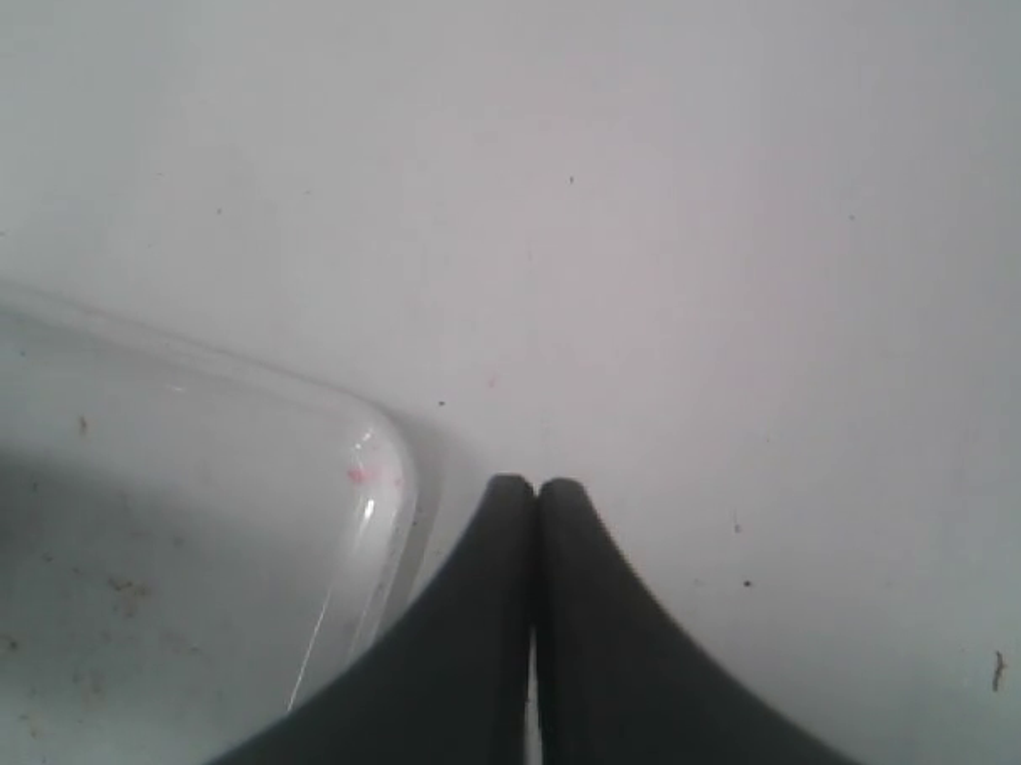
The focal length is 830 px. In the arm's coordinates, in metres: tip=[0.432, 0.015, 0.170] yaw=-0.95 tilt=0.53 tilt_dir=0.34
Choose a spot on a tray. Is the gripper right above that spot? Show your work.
Tray: at (364, 461)
Spot straight below the gripper: (445, 489)
Error right in the picture ≈ -0.027 m
Error up in the picture ≈ 0.009 m
Picture right, in the arm's axes = (cos(yaw), sin(yaw)) = (cos(-0.95), sin(-0.95)) = (0.582, -0.813)
Picture up, in the arm's axes = (-sin(yaw), cos(yaw)) = (0.813, 0.582)
Move = error right · picture right + error up · picture up = -0.027 · (0.582, -0.813) + 0.009 · (0.813, 0.582) = (-0.008, 0.027) m
Target = tip + move = (0.432, 0.015) + (-0.008, 0.027) = (0.424, 0.042) m
Length of the move = √((-0.008)² + 0.027²) = 0.028 m
Lined up (within 0.02 m)? 0.028 ≥ 0.02, so no
